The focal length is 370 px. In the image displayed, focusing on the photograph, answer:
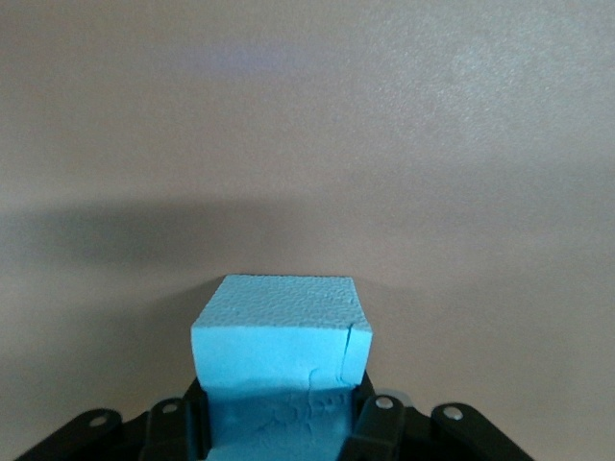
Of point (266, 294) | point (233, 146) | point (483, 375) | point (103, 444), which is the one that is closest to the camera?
point (103, 444)

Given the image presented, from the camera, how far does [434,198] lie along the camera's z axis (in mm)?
172

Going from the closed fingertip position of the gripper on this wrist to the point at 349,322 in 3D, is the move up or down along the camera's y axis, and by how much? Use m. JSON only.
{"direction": "up", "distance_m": 0.030}

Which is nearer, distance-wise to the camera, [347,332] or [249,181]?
[347,332]

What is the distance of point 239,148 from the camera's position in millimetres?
168

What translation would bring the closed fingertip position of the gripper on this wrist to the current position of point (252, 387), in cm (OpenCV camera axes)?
(-0.8, -0.9, -4.3)

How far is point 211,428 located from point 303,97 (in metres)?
0.14

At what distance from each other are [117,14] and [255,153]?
81 mm

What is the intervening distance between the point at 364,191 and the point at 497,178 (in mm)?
61

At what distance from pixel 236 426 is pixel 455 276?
11.9 centimetres

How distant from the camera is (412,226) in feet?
0.57

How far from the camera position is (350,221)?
0.573ft

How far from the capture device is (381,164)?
0.17m

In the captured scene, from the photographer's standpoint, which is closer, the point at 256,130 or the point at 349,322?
the point at 349,322

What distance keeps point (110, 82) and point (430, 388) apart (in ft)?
0.70

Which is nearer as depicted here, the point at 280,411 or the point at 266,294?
the point at 280,411

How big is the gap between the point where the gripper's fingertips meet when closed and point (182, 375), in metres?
0.06

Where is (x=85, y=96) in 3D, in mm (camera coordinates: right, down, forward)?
(-100, -60, 163)

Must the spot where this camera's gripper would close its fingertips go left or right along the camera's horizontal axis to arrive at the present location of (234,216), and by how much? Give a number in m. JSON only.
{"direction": "left", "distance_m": 0.024}

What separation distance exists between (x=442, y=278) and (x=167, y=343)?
0.14 meters

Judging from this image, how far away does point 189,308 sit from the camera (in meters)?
0.18

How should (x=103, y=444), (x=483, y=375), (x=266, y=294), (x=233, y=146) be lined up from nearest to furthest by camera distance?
(x=103, y=444) → (x=266, y=294) → (x=233, y=146) → (x=483, y=375)

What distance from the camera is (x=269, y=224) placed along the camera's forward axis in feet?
0.57

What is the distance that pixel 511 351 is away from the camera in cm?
18.8

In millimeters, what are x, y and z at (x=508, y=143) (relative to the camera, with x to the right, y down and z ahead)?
(90, -40, 167)

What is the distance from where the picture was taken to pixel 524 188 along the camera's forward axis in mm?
171

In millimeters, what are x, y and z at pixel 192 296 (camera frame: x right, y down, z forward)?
(-58, 32, 183)
